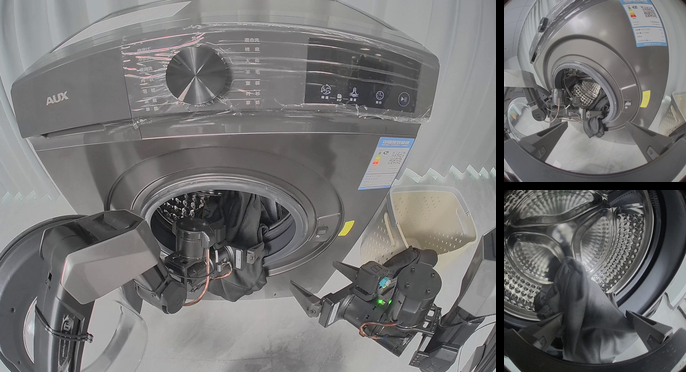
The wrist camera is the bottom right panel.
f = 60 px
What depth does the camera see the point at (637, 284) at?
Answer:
About 121 millimeters
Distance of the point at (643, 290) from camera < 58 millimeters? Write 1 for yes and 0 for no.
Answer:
0
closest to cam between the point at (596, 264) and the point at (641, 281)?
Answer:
The point at (641, 281)
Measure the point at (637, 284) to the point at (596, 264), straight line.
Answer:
About 261 millimeters
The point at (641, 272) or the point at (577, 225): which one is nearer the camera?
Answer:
The point at (641, 272)
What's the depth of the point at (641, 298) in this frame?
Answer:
About 108 millimeters
